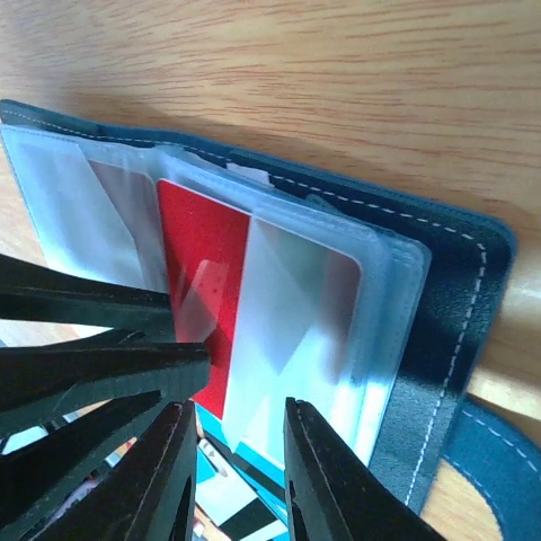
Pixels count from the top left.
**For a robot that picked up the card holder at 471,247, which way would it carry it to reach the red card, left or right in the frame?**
left

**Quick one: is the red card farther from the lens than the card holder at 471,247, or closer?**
farther

